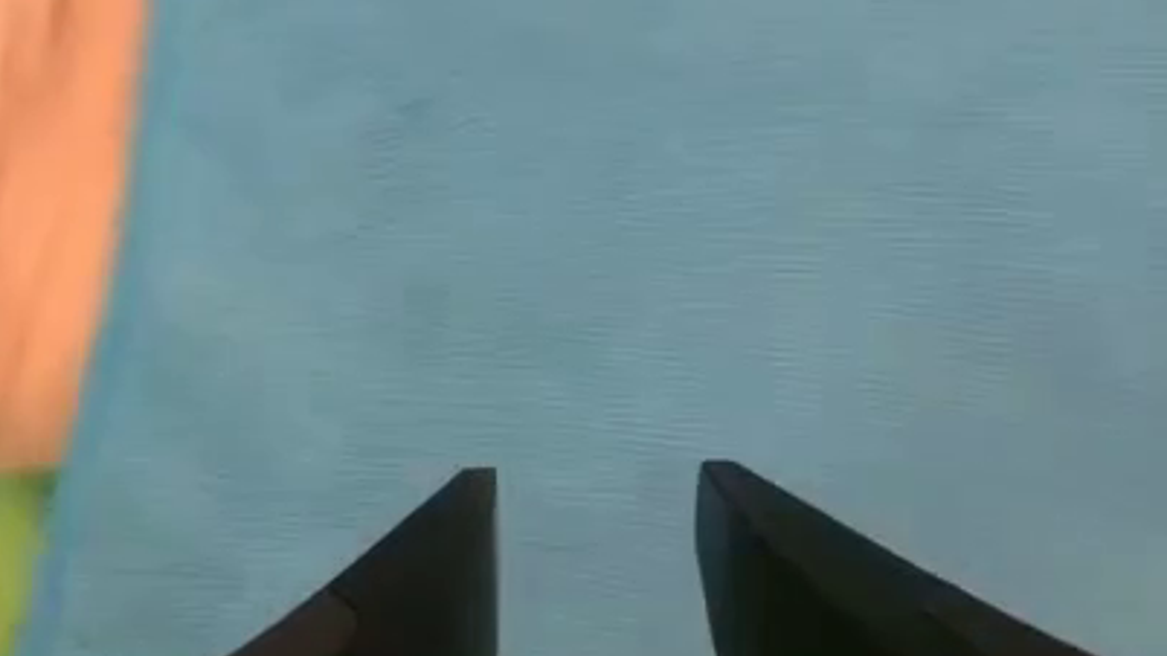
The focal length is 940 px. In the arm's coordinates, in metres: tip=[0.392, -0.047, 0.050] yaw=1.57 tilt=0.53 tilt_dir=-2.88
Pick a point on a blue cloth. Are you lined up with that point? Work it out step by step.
Blue cloth: pixel (828, 146)
Going straight down, the gripper lands at: (615, 502)
Error right in the picture ≈ 0.043 m
Error up in the picture ≈ 0.068 m
Picture right, in the arm's axes = (cos(yaw), sin(yaw)) = (cos(1.57), sin(1.57)) = (0.001, 1.000)
Picture up, in the arm's axes = (-sin(yaw), cos(yaw)) = (-1.000, 0.001)
Move = error right × picture right + error up × picture up = 0.043 × (0.001, 1.000) + 0.068 × (-1.000, 0.001) = (-0.068, 0.043) m
New position = tip + move = (0.392, -0.047) + (-0.068, 0.043) = (0.324, -0.004) m
Distance to move = √((-0.068)² + 0.043²) = 0.080 m
Lined up (within 0.02 m)? 0.080 ≥ 0.02, so no
